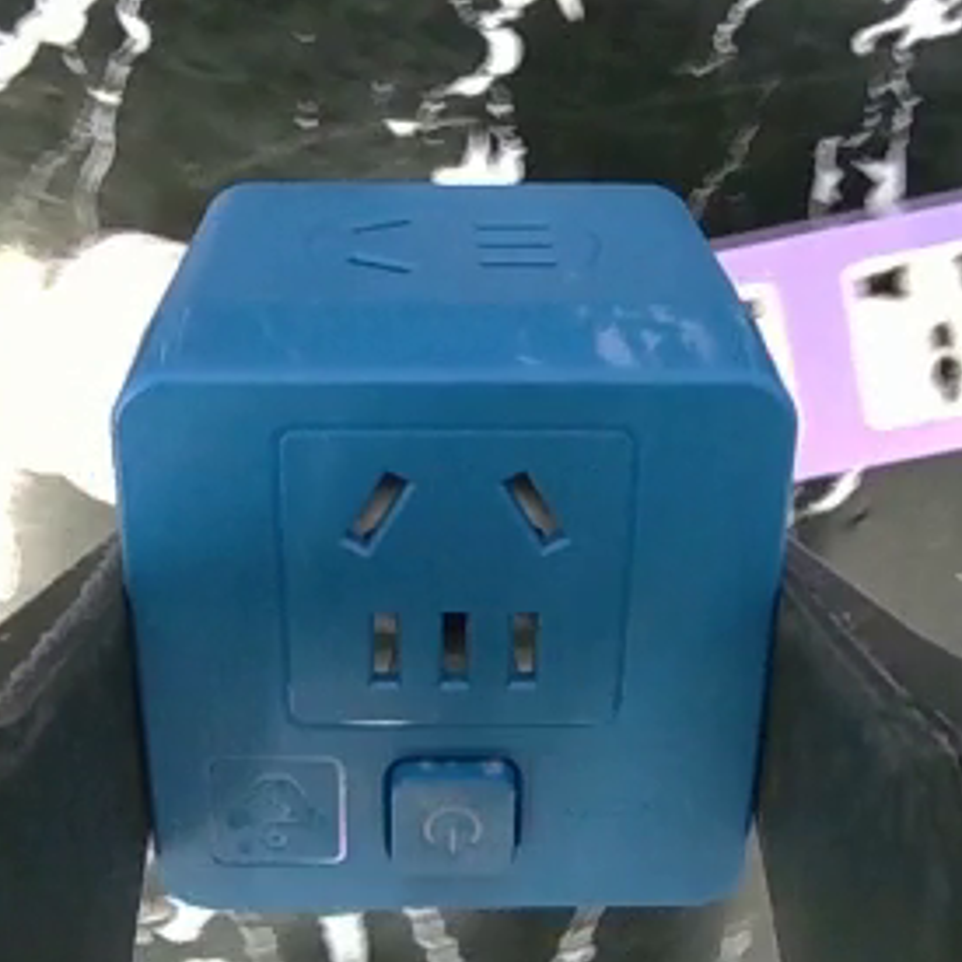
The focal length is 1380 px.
- the blue square socket block grasp width: 5.7 cm
- camera-to-blue square socket block distance: 11.5 cm
